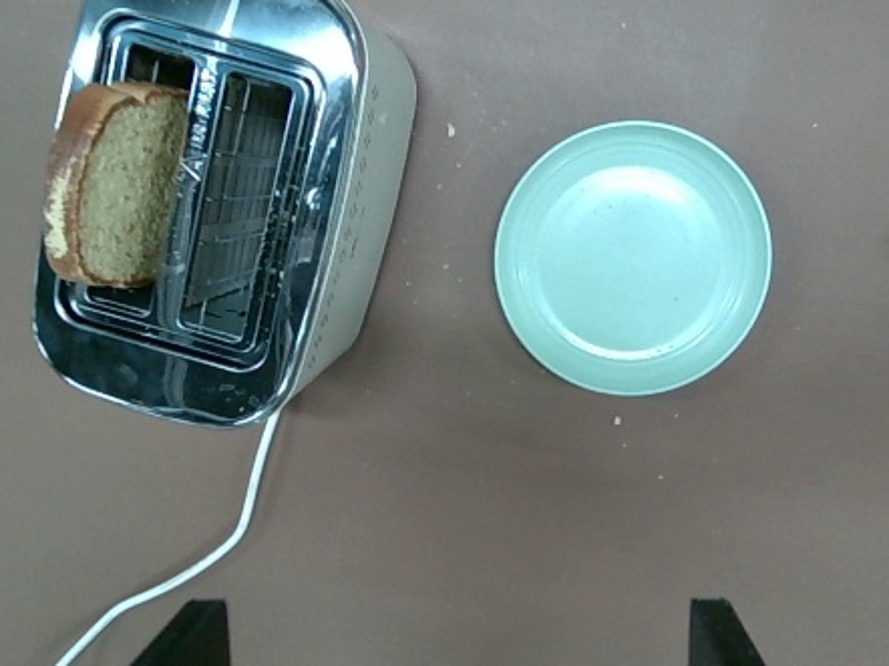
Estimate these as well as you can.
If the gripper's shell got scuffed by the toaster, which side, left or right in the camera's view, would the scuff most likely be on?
left
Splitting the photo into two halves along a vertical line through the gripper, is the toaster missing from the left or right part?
right
